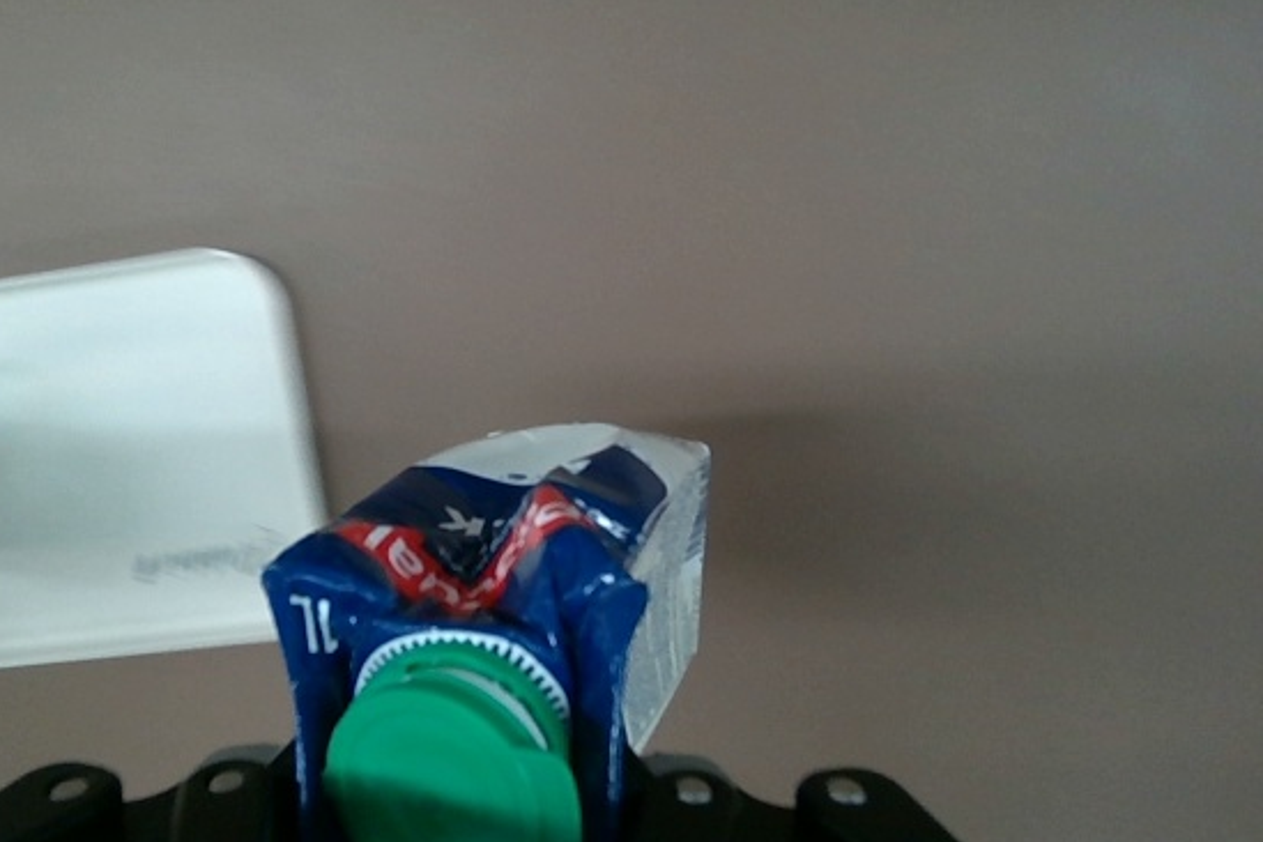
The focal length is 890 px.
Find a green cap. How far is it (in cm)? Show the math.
Location: (447, 778)
Edge pixels: (333, 796), (566, 757)
Size in the image = sqrt((566 - 333)**2 + (796 - 757)**2) = 236 px
True size ~ 3.0 cm
Depth = focal length * true size / size in the image = 890 * 3.0 / 236 = 11.3 cm
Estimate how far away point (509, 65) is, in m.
0.45
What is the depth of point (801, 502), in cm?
48.5
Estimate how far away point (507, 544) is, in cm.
13.8
